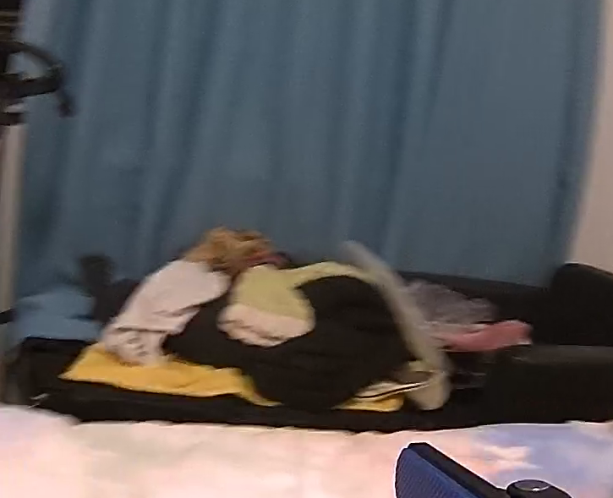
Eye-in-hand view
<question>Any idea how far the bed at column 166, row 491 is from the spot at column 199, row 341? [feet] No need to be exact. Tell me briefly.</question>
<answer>approx 2 feet</answer>
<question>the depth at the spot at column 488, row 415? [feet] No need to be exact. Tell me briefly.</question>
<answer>Somewhere near 4 feet.</answer>
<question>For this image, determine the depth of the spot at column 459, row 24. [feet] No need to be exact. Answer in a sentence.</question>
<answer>Its depth is about 6 feet.</answer>
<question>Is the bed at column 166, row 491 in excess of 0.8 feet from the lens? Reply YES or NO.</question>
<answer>YES</answer>
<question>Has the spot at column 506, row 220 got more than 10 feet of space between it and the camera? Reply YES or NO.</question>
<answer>NO</answer>
